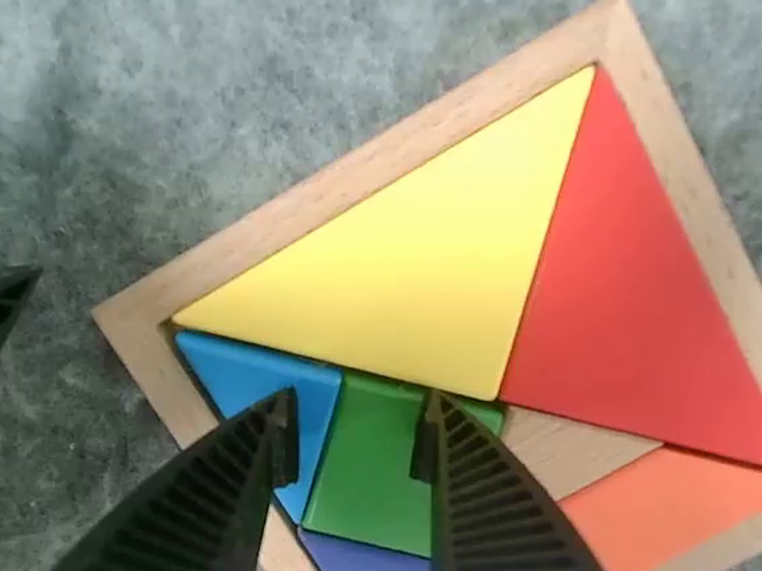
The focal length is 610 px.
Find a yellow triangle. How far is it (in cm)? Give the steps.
Pixel: (409, 287)
Edges: (381, 191), (498, 385)
Size in the image = sqrt((498 - 381)^2 + (385 - 191)^2) = 227 px
Physical size ≈ 4.7 cm
Depth = focal length * physical size / size in the image = 610 * 4.7 / 227 = 12.6 cm
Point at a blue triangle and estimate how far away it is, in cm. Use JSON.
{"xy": [240, 374], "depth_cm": 12.7}
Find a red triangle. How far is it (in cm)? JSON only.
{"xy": [626, 346], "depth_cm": 12.6}
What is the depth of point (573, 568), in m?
0.08
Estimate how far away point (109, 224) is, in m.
0.13
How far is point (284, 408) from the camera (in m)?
0.12
